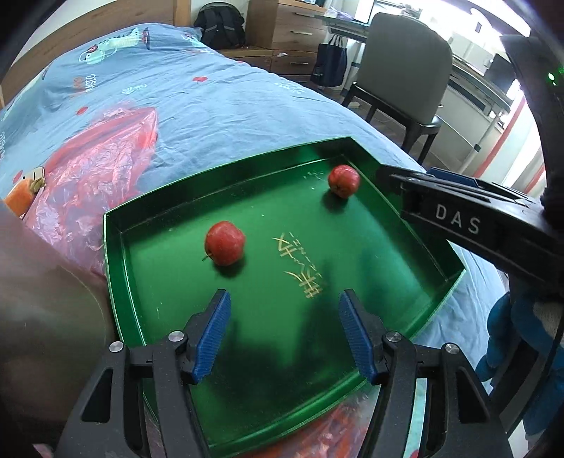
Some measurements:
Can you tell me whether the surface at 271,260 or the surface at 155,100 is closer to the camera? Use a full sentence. Comparing the surface at 271,260 and the surface at 155,100, the smaller distance from the camera belongs to the surface at 271,260.
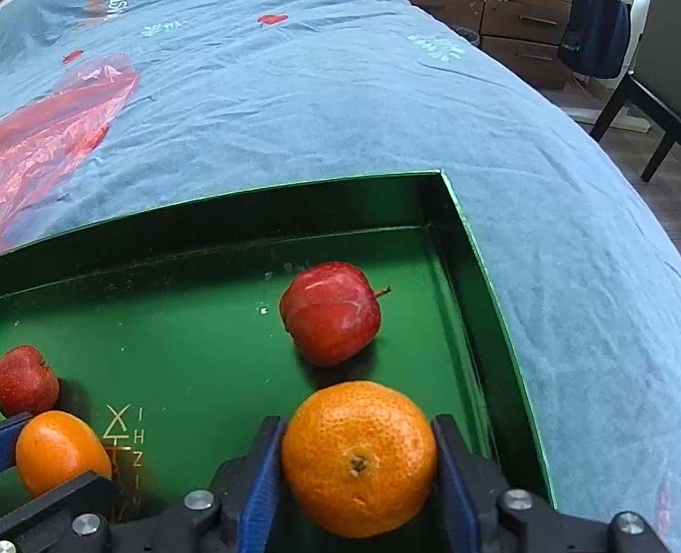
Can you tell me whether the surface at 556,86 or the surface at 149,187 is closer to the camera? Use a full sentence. Comparing the surface at 556,86 and the surface at 149,187, the smaller distance from the camera belongs to the surface at 149,187.
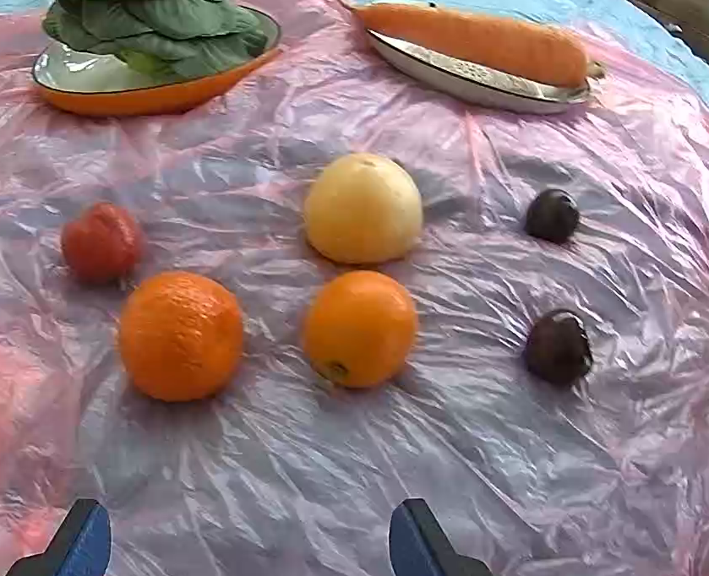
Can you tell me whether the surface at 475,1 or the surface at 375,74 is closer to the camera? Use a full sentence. Comparing the surface at 475,1 and the surface at 375,74, the smaller distance from the camera belongs to the surface at 375,74.
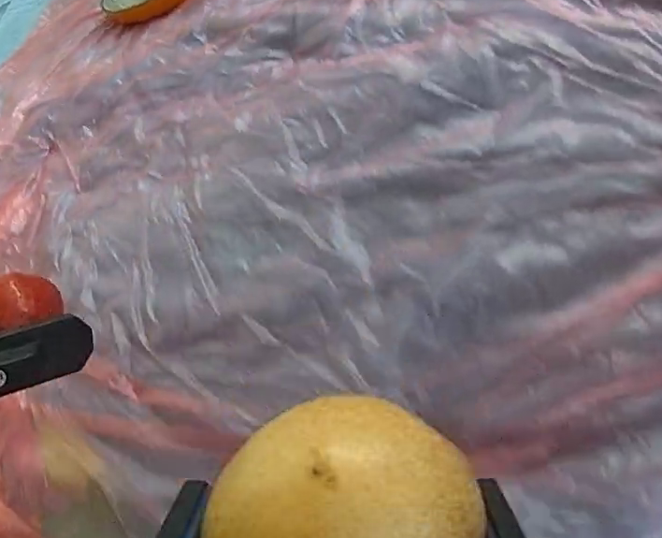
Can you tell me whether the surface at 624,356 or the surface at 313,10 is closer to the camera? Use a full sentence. Comparing the surface at 624,356 and the surface at 313,10, the smaller distance from the camera belongs to the surface at 624,356.
